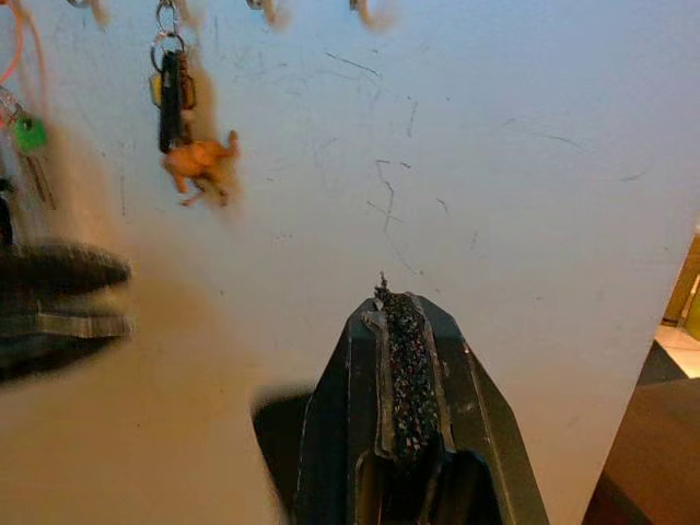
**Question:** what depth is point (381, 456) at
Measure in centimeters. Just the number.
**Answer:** 6.5

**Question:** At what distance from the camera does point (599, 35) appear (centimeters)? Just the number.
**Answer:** 19.6

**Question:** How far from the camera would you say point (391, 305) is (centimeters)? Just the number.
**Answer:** 9.6

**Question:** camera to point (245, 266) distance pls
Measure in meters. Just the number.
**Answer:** 0.239

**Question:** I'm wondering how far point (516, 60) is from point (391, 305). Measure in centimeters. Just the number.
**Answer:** 16.1

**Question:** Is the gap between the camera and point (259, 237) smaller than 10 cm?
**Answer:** No.

